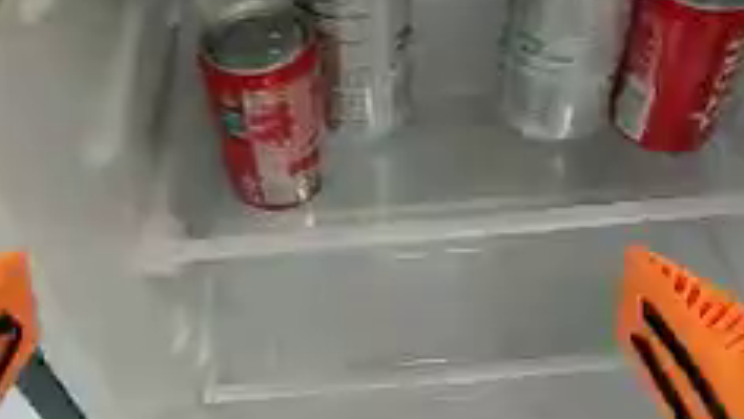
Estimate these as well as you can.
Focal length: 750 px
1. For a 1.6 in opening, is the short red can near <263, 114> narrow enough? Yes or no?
No
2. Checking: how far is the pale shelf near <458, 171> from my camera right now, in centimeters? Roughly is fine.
43 cm
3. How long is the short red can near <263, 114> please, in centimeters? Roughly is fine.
11 cm
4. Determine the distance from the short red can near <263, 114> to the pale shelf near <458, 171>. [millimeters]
129 mm
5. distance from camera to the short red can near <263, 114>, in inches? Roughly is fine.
14 in
